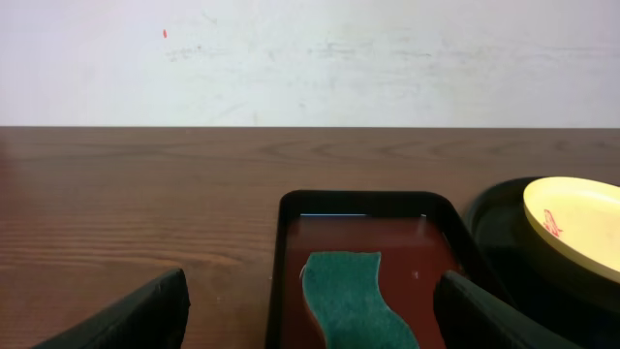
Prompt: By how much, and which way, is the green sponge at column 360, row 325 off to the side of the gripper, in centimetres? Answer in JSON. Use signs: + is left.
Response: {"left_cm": -3.6}

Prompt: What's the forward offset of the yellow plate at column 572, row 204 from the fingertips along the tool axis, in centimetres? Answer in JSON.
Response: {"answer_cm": 27.0}

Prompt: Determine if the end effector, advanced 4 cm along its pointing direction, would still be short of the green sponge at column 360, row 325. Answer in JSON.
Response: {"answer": true}

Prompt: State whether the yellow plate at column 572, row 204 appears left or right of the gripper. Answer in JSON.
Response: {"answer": "right"}

